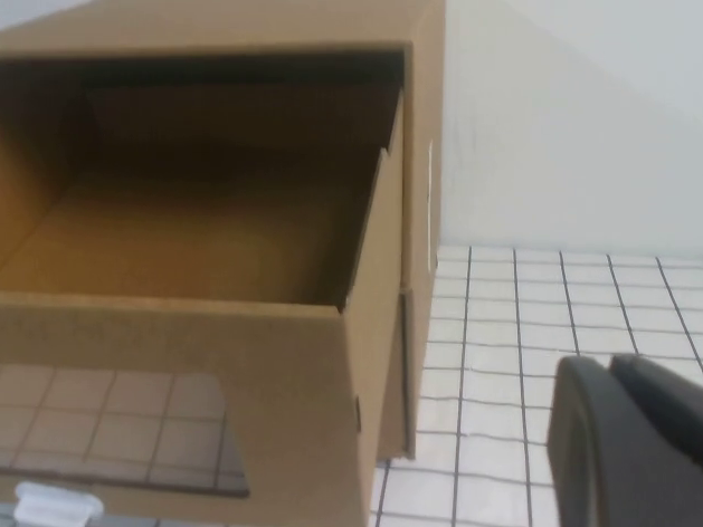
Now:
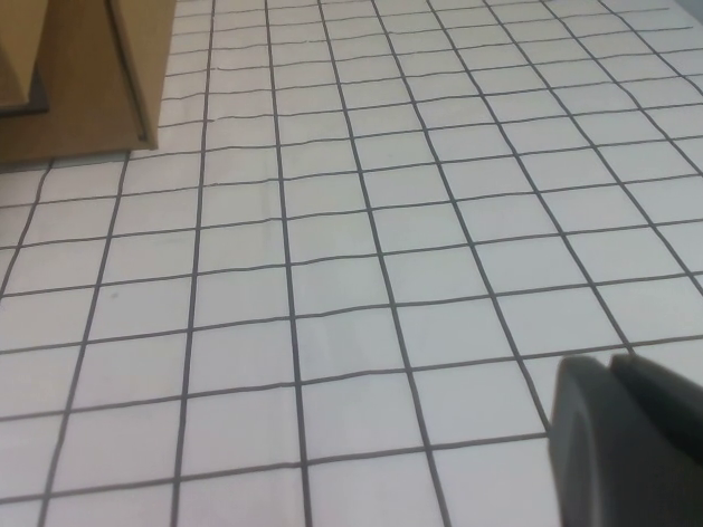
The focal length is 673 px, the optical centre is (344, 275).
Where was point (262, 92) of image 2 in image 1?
[512, 407]
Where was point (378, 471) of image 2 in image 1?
out of view
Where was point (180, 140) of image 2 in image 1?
[435, 453]
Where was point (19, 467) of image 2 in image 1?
out of view
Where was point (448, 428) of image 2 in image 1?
out of view
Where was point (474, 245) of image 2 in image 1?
out of view
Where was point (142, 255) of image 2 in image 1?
out of view
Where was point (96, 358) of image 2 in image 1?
out of view
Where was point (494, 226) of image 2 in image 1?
out of view
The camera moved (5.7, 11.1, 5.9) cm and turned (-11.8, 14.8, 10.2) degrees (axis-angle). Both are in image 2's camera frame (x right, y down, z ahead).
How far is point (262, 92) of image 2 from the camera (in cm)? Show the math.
Match in image 1: (512, 407)
Lens distortion: small
Without the rotation = (512, 407) rotated by (11.8, -14.8, -10.2) degrees = (341, 250)
Shift in y = 250 - 92 = 158 px
Pixels from centre = 250 - 275 = -25 px
Depth = (focal length * move down - pixels from centre * move ahead) / shift = (673 * 11.1 - (-25) * 5.9) / 158 = (7470.3 - (-147.5)) / 158 = 7617.8 / 158 = 48.2 cm
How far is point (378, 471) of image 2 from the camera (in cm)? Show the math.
Match in image 1: out of view, so can't triangulate
Depth by eye ≈ 25.6 cm
